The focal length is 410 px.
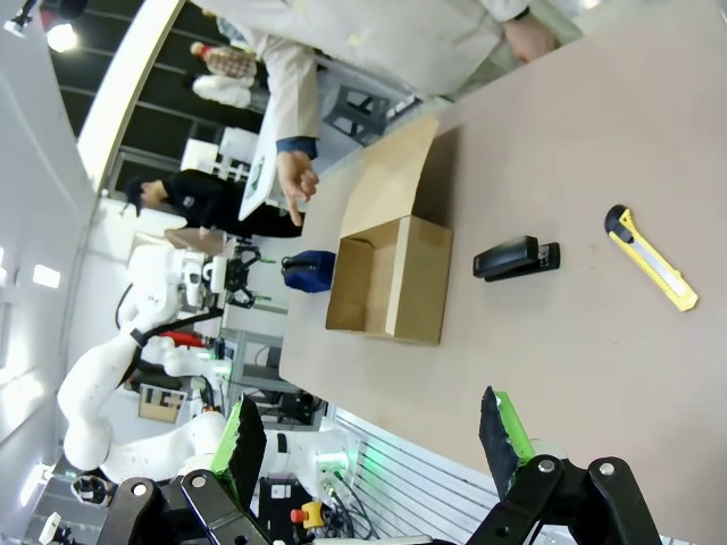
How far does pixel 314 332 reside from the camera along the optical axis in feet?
3.452

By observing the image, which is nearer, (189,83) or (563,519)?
(563,519)

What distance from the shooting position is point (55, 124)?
2.724m

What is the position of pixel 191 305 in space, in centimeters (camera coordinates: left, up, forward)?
(39.1, -5.0, 88.9)

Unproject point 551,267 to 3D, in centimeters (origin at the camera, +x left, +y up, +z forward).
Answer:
(-22.6, 2.0, 46.1)

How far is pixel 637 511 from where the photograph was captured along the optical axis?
0.235 feet

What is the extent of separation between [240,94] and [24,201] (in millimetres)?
3660

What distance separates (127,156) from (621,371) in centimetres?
684.5

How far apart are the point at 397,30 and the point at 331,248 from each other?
1.892 feet

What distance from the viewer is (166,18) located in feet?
19.361

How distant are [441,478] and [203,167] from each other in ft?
16.583

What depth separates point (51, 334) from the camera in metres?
4.079

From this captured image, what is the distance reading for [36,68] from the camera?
6.406 feet

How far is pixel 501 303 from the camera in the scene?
53.0 centimetres

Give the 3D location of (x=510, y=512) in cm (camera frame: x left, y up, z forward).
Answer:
(-3.4, -5.2, 8.0)

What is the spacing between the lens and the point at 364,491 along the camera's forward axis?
945 mm

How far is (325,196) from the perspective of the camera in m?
1.169

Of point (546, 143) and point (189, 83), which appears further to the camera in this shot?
point (189, 83)

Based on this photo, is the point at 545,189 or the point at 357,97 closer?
the point at 545,189

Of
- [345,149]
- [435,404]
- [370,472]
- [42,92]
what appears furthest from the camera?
[345,149]

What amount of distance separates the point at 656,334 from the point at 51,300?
5.328 metres

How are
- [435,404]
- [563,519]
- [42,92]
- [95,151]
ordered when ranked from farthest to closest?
[95,151] → [42,92] → [435,404] → [563,519]

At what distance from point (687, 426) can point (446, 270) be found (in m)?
0.421
